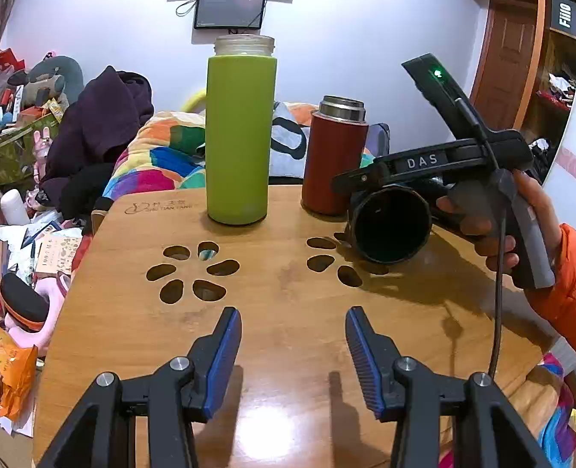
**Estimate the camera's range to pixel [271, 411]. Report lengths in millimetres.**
119 millimetres

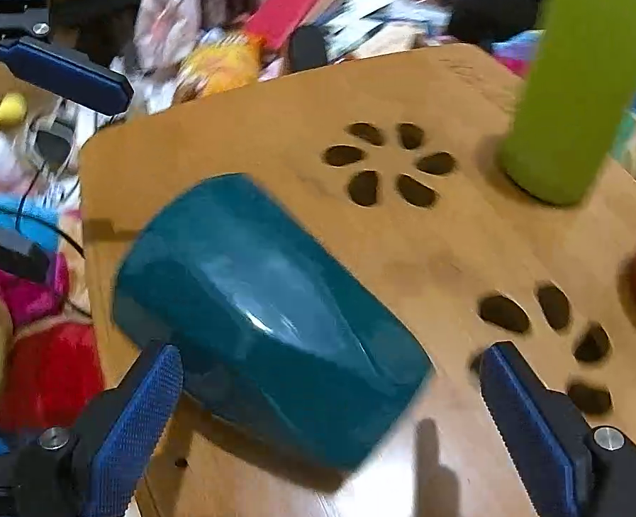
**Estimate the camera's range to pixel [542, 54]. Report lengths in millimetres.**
182 millimetres

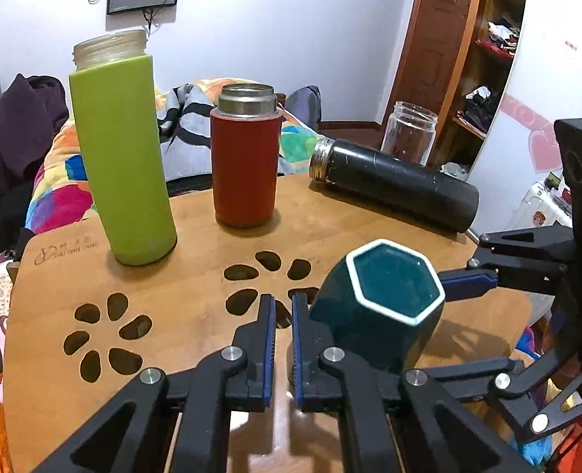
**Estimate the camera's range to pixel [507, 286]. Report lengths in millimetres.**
120 millimetres

